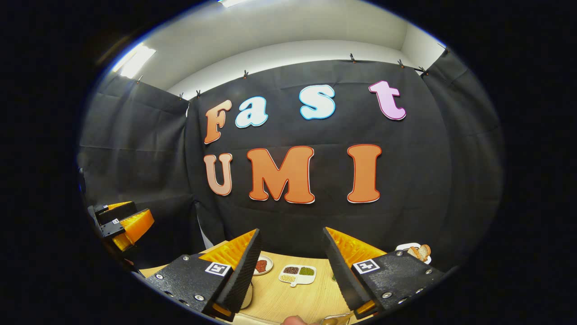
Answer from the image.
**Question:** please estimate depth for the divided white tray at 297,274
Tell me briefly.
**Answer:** In camera coordinates, the divided white tray at 297,274 has a depth of 18.4 inches.

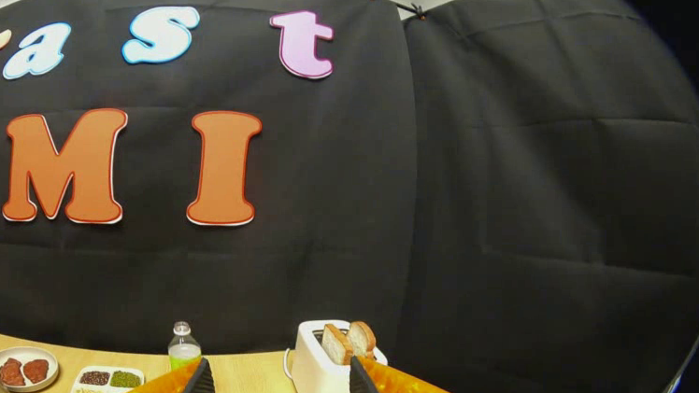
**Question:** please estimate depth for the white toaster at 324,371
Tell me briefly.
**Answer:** In camera coordinates, the white toaster at 324,371 has a depth of 14.7 inches.

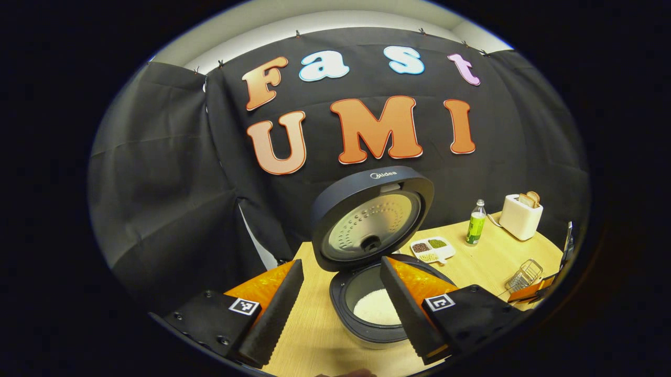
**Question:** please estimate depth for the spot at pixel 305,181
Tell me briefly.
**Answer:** In camera coordinates, the spot at pixel 305,181 has a depth of 29.2 inches.

